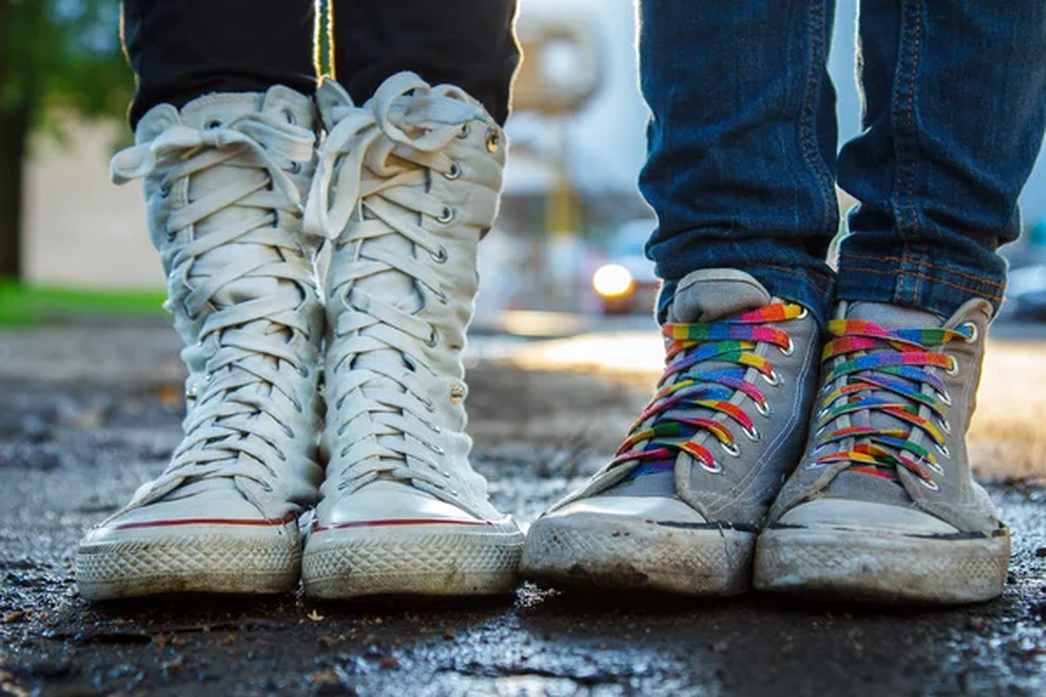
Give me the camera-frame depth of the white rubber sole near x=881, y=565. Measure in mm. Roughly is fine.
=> 813
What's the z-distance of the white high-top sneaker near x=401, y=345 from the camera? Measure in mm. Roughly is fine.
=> 920
